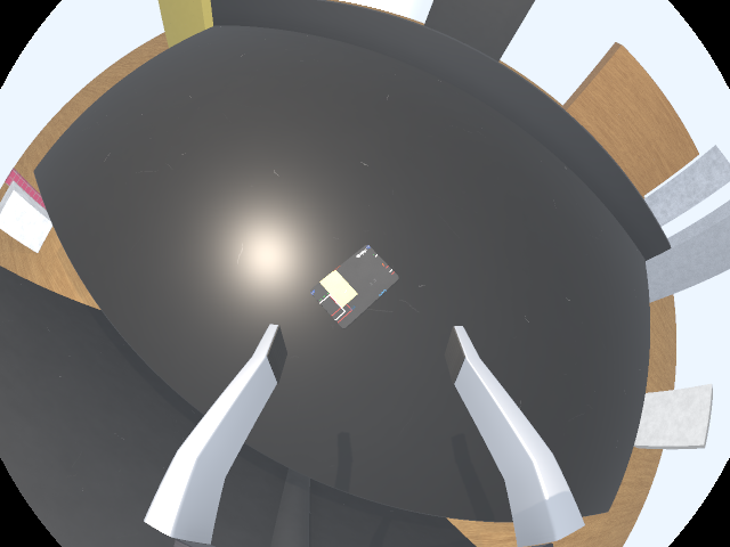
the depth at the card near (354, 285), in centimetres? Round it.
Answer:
roughly 27 cm
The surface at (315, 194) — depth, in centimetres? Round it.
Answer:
roughly 30 cm
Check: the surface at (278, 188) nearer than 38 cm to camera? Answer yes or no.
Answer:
yes
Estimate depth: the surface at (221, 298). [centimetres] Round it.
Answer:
roughly 24 cm
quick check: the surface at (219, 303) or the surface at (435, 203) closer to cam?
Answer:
the surface at (219, 303)
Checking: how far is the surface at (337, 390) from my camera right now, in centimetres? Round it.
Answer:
roughly 23 cm
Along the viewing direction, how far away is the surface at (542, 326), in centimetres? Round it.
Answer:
roughly 30 cm
